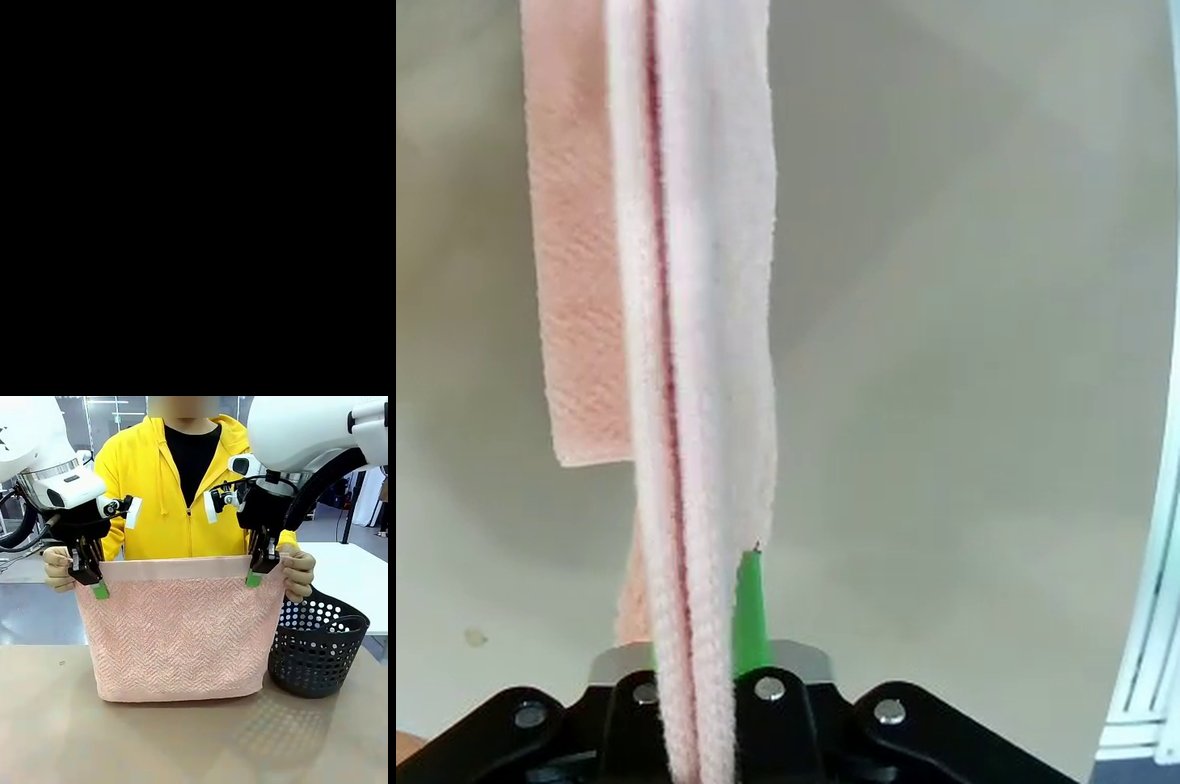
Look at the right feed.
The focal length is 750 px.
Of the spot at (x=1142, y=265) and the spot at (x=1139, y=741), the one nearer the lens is the spot at (x=1142, y=265).
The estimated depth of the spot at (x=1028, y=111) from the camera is 17 inches.
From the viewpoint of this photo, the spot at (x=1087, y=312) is 18 inches away.
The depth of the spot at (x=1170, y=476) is 24 inches.
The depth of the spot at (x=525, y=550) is 20 inches.
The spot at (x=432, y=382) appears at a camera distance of 20 inches.
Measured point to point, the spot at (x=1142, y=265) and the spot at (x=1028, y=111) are 5 inches apart.
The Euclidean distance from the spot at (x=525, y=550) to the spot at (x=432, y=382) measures 6 inches.
